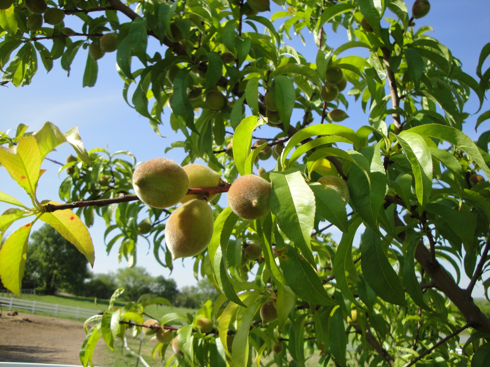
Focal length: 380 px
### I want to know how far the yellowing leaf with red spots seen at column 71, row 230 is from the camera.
10 in

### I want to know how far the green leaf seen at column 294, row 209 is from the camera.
8 in

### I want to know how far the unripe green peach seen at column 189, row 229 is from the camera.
10 in

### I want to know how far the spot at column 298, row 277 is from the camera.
9 in

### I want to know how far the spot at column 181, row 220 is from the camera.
10 in

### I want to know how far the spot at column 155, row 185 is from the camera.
10 in

